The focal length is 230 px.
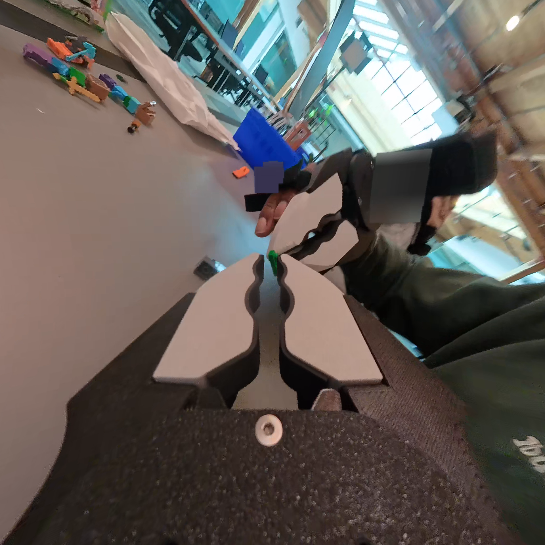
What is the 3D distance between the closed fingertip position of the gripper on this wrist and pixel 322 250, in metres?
0.054

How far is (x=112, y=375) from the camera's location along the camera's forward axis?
0.063 metres

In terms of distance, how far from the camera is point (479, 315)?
320 mm

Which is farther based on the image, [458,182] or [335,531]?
[458,182]

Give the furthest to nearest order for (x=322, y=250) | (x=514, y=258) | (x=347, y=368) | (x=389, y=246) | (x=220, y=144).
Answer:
(x=514, y=258)
(x=220, y=144)
(x=389, y=246)
(x=322, y=250)
(x=347, y=368)

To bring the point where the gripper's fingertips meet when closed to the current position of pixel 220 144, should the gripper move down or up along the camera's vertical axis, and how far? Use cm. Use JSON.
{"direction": "up", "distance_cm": 28.0}

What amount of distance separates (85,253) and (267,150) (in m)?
0.516

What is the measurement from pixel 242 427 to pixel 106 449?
29 mm

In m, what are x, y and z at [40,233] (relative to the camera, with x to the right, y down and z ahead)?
(-0.140, -0.023, 0.138)

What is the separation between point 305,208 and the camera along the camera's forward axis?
0.166m

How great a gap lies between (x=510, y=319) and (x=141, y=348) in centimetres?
39.8

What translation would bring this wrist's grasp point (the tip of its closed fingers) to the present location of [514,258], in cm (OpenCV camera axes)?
(500.8, -27.6, 458.7)

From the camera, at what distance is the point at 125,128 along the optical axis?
0.269 meters

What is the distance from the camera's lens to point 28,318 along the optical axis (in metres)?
0.112

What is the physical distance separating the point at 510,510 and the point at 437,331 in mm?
212

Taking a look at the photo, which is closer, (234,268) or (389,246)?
(234,268)

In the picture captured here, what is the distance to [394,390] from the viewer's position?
61mm

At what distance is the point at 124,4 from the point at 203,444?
18.805 ft

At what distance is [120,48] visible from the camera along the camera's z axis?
0.389 meters

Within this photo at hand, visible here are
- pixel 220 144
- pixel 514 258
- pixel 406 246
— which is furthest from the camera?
pixel 514 258

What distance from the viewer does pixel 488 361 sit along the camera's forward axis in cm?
26.7

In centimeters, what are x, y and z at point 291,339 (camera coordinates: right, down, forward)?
(0.6, 2.2, 7.5)

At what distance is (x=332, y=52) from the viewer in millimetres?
977

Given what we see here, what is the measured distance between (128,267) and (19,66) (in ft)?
0.717

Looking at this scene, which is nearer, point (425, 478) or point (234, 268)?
point (425, 478)

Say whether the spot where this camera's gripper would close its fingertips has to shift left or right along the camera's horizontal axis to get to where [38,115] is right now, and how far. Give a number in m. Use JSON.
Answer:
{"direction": "left", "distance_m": 0.191}

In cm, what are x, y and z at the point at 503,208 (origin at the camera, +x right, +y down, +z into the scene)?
(468.1, -129.9, 464.1)
